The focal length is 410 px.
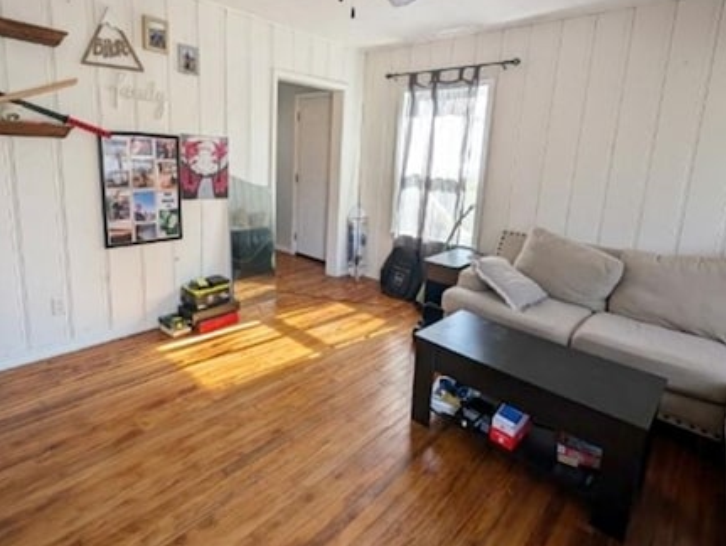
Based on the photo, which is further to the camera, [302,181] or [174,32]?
[302,181]

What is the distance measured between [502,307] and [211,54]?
281 centimetres

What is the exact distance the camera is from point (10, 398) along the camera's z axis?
227cm

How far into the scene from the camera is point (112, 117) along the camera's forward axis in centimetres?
255

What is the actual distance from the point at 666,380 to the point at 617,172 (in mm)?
1519

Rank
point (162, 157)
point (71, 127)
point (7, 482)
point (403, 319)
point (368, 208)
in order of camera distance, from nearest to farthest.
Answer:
point (7, 482) < point (71, 127) < point (162, 157) < point (403, 319) < point (368, 208)

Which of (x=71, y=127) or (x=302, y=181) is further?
(x=302, y=181)

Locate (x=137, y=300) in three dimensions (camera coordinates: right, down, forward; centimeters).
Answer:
(-168, 19, 301)

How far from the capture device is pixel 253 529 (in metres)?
1.66

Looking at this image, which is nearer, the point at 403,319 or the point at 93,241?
the point at 93,241

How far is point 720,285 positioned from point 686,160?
32.6 inches

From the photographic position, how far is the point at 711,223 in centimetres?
264

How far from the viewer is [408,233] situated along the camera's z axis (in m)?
4.11

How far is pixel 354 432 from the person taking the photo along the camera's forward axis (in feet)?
7.24

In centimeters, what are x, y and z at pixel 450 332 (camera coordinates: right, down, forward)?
(46, 30, 226)

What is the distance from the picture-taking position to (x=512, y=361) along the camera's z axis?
2.01m

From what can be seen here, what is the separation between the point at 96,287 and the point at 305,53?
8.68ft

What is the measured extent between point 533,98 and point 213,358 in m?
3.08

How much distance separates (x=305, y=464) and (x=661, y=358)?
1810mm

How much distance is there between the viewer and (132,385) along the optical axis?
97.1 inches

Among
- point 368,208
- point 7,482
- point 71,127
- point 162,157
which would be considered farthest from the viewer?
point 368,208

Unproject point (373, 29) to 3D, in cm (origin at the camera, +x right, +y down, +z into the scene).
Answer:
(8, -213, 332)

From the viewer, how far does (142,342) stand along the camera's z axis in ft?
9.66
